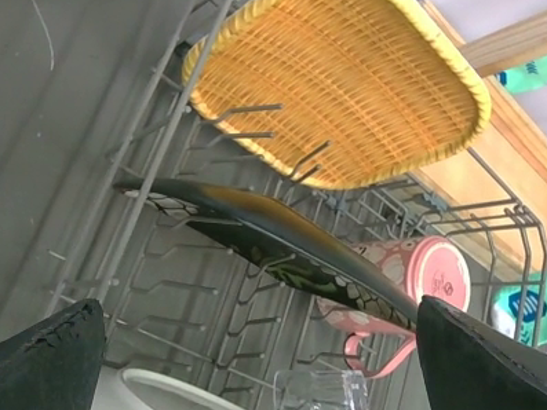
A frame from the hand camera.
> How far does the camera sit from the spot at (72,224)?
Approximately 16.5 in
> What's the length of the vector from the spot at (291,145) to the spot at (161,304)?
Approximately 7.0 in
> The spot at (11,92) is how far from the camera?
Approximately 16.2 in
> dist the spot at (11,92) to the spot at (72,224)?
Approximately 4.3 in
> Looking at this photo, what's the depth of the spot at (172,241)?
Approximately 18.2 in
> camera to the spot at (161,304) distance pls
Approximately 17.7 in
